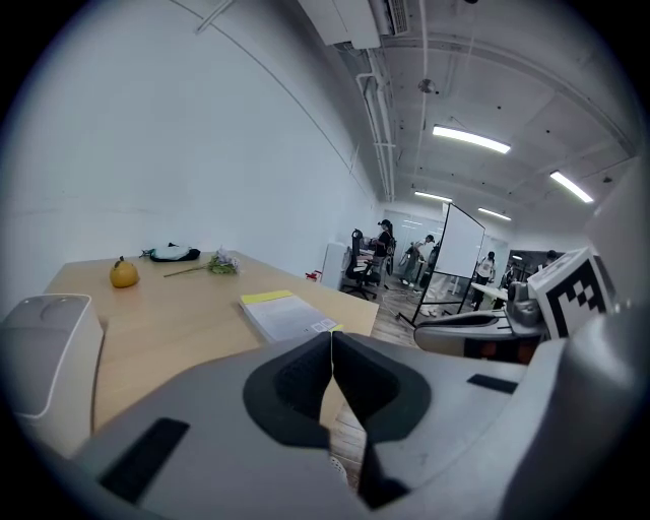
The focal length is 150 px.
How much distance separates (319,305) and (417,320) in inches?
91.88

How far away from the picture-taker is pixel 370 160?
3303 millimetres

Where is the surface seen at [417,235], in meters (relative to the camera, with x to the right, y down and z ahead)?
(2.984, -0.785, 4.682)

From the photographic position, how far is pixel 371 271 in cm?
255.4

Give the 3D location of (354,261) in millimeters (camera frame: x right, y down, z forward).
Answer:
(444, 51, 2563)

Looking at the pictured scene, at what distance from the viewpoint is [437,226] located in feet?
14.70

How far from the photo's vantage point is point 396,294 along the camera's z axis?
3.22 meters

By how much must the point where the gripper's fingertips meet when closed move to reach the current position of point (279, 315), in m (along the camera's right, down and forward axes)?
(-0.141, 0.101, 0.281)

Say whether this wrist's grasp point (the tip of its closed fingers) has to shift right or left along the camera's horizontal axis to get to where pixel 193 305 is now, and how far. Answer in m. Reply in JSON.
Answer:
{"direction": "left", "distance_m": 0.381}

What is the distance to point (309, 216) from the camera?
5.871 feet

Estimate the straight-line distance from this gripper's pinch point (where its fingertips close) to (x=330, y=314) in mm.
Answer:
398

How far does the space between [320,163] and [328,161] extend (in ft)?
0.70

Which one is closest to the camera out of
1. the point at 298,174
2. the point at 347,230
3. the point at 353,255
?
the point at 298,174

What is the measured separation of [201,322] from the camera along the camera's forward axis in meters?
0.29

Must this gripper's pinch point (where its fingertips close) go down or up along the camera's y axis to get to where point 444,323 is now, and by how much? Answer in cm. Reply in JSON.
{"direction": "down", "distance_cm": 2.6}

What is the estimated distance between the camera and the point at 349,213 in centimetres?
299.9

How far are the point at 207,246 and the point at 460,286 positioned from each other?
627.8cm

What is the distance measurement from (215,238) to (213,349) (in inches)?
33.96

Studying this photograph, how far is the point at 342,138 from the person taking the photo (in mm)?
1951

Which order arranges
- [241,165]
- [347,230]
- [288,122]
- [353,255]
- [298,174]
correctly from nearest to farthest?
[241,165] → [288,122] → [298,174] → [353,255] → [347,230]

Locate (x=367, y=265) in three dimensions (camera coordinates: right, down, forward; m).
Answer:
(0.617, 0.114, 2.414)

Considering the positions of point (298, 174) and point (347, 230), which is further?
point (347, 230)

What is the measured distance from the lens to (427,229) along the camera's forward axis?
4587mm

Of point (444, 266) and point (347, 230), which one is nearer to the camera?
point (444, 266)

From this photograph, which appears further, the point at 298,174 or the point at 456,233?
the point at 456,233

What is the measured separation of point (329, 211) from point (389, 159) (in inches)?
75.63

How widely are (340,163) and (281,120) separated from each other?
129.4 cm
